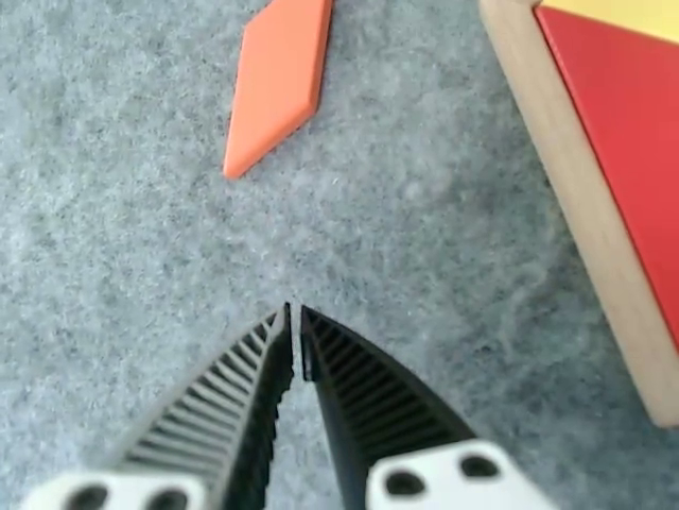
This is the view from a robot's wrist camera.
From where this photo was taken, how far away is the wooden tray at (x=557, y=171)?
Depth: 12.1 cm.
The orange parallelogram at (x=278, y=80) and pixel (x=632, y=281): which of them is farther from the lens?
The orange parallelogram at (x=278, y=80) is more distant.
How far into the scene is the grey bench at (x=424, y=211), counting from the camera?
I'd say 13.7 cm.
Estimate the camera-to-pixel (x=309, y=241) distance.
Roughly 14.7 cm.
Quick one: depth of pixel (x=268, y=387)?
About 10.6 cm from the camera.
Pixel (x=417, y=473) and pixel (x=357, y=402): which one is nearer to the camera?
Pixel (x=417, y=473).
